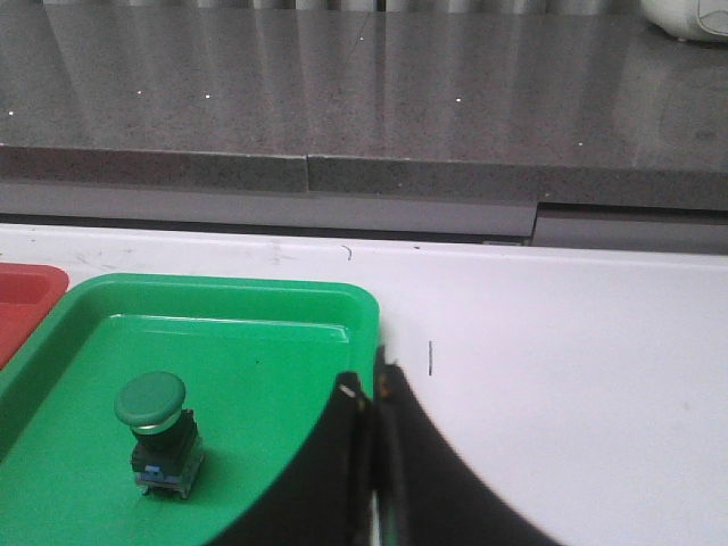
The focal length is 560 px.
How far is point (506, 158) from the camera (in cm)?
52.8
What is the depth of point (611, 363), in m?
0.440
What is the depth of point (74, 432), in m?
0.382
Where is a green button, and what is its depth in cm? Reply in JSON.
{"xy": [152, 397], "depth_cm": 31.1}
